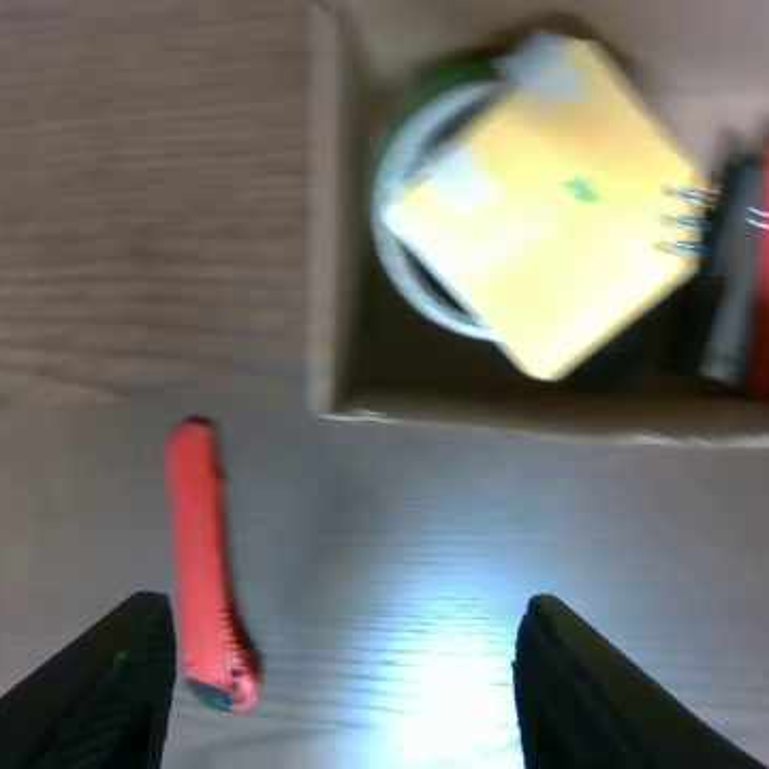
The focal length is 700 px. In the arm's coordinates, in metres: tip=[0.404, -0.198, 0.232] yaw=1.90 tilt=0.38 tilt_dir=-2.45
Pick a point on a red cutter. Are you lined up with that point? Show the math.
Red cutter: pixel (218, 654)
Where the gripper would land: (408, 405)
Gap right in the picture ≈ -0.092 m
Gap up in the picture ≈ -0.129 m
Picture right, in the arm's axes = (cos(yaw), sin(yaw)) = (cos(1.90), sin(1.90)) = (-0.323, 0.946)
Picture up, in the arm's axes = (-sin(yaw), cos(yaw)) = (-0.946, -0.323)
Move = gap right × picture right + gap up × picture up = -0.092 × (-0.323, 0.946) + (-0.129) × (-0.946, -0.323) = (0.152, -0.045) m
New position = tip + move = (0.404, -0.198) + (0.152, -0.045) = (0.556, -0.243) m
Length of the move = √(0.152² + (-0.045)²) = 0.159 m
Lined up (within 0.02 m)? 0.159 ≥ 0.02, so no
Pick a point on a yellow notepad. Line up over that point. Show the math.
Yellow notepad: pixel (532, 214)
Where the gripper would land: (408, 405)
Gap right in the picture ≈ 0.041 m
Gap up in the picture ≈ 0.075 m
Picture right, in the arm's axes = (cos(yaw), sin(yaw)) = (cos(1.90), sin(1.90)) = (-0.323, 0.946)
Picture up, in the arm's axes = (-sin(yaw), cos(yaw)) = (-0.946, -0.323)
Move = gap right × picture right + gap up × picture up = 0.041 × (-0.323, 0.946) + 0.075 × (-0.946, -0.323) = (-0.084, 0.015) m
New position = tip + move = (0.404, -0.198) + (-0.084, 0.015) = (0.320, -0.183) m
Length of the move = √((-0.084)² + 0.015²) = 0.085 m
Lined up to begin with (within 0.02 m)? 0.085 ≥ 0.02, so no
